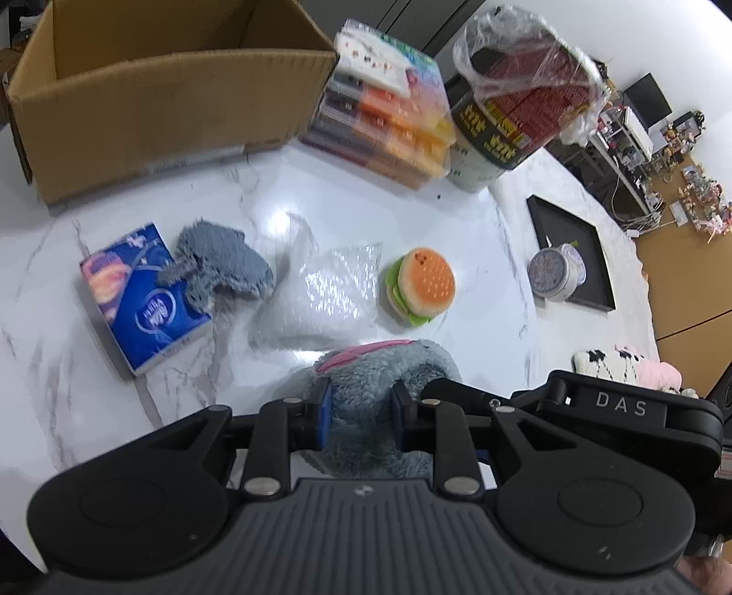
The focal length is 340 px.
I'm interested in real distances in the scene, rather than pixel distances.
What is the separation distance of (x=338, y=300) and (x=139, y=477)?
16.2cm

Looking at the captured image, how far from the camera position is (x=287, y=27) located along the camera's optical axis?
0.655ft

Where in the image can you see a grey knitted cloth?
[220, 261]

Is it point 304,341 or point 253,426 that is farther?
point 304,341

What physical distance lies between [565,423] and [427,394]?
63 millimetres

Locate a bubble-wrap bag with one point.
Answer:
(320, 298)

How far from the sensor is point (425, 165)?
281 millimetres

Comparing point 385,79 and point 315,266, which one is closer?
point 315,266

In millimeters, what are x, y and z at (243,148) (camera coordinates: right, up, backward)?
(-86, 114, -217)

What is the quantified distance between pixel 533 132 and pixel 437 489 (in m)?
0.334

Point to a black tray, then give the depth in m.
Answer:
(594, 263), 1.057 m

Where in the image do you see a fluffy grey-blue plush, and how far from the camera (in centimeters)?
[384,386], 13.9 centimeters

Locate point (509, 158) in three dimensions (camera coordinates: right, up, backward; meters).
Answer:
(0.154, 0.154, -0.308)

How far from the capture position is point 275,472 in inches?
2.53

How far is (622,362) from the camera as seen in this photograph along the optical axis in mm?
860

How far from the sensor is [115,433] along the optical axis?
0.139m

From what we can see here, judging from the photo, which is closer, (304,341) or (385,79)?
(304,341)

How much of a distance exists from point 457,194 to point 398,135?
0.116 meters

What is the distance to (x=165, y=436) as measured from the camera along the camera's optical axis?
0.073 m

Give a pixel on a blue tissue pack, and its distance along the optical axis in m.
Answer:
[142, 298], 0.150 m

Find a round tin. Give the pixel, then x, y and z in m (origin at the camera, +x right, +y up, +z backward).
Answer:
(554,273), at (0.495, 0.085, -0.778)

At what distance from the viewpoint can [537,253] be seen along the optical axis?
0.832m

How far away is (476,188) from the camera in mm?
364
